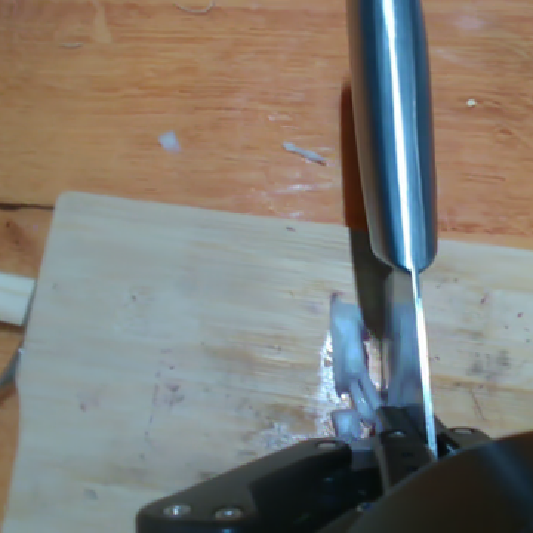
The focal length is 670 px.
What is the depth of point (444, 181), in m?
0.289
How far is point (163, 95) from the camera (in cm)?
30.6
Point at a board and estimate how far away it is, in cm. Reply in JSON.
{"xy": [178, 379], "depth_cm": 26.0}
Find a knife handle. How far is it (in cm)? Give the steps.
Pixel: (394, 145)
Edge pixels: (358, 137), (431, 133)
Span in the image = √((431 - 358)² + (137 - 133)²) = 73 px
Physical span ≈ 2.1 cm
Distance = focal length × physical span / span in the image = 670 × 2.1 / 73 = 19.3 cm
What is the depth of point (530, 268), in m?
0.261
